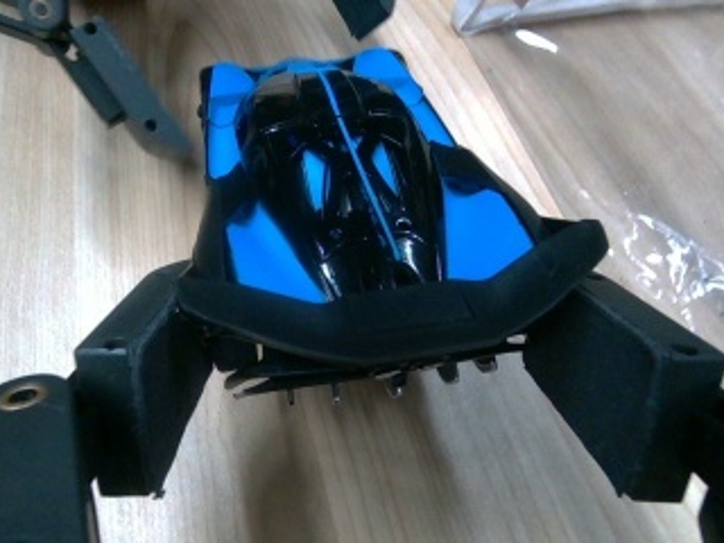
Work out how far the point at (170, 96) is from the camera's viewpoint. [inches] 7.3 inches.
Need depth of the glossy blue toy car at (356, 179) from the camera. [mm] 82 millimetres.
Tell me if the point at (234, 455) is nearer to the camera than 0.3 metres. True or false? True.
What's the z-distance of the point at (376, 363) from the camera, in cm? 6.6 centimetres.
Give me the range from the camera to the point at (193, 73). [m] 0.193 metres.
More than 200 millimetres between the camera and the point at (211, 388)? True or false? False.
